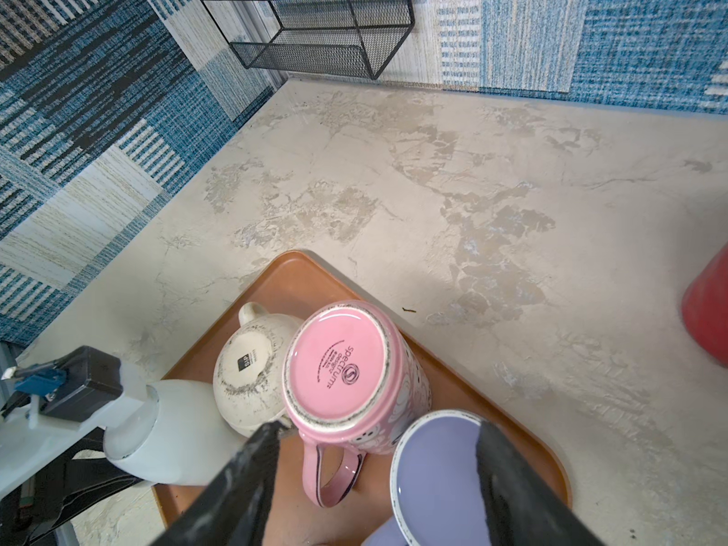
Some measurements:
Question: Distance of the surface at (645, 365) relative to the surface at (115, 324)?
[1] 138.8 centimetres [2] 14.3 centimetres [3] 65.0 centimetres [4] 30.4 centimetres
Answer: 3

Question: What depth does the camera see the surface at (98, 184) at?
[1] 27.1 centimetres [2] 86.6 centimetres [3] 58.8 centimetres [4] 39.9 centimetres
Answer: 3

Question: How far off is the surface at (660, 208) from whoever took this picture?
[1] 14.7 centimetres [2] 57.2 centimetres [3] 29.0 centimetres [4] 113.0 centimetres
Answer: 3

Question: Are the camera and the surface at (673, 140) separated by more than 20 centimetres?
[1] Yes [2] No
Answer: 1

